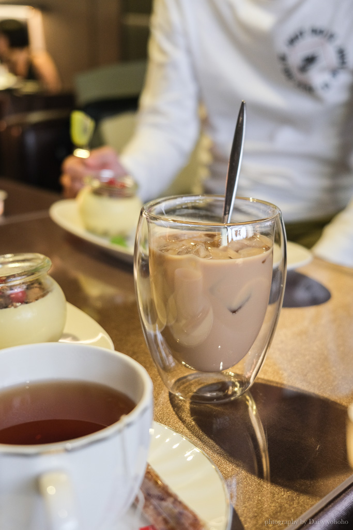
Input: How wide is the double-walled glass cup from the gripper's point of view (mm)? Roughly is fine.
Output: 89
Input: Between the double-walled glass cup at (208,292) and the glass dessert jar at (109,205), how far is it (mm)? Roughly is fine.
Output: 307
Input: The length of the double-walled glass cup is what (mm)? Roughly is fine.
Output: 124
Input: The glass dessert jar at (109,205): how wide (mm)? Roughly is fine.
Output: 65
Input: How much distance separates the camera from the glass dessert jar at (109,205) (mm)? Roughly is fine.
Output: 732
